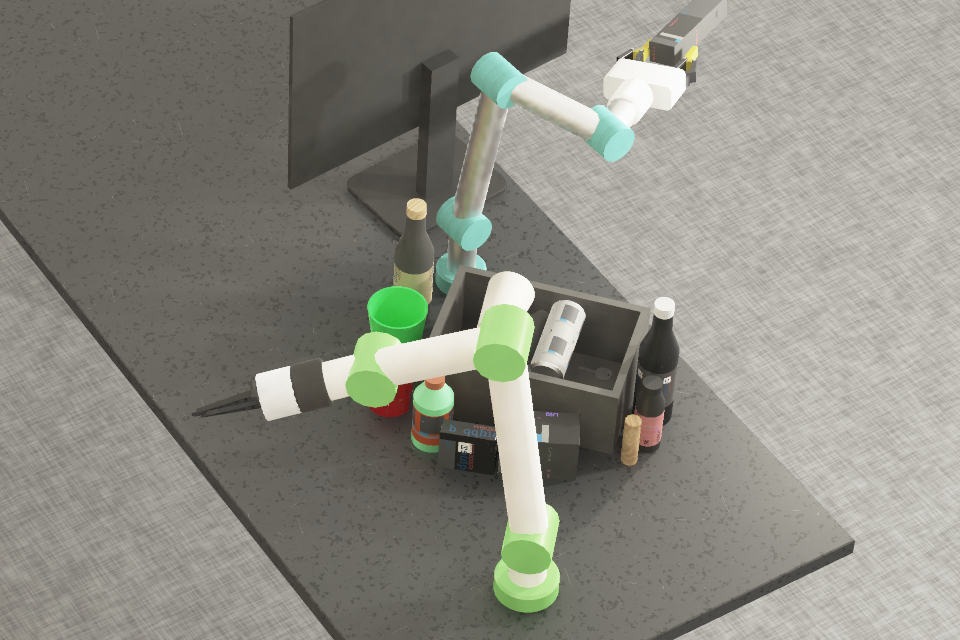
In the real scene, the can at pixel (558, 339) and the surface at (205, 219) are separated by 0.67 metres, point to point.
The depth at the box at pixel (686, 31) is 5.52 metres.
The surface at (733, 78) has a depth from the camera of 7.23 metres.
The picture puts the monitor at pixel (401, 88) at a depth of 5.49 metres.
The camera sees the can at pixel (558, 339) at a depth of 5.29 metres.
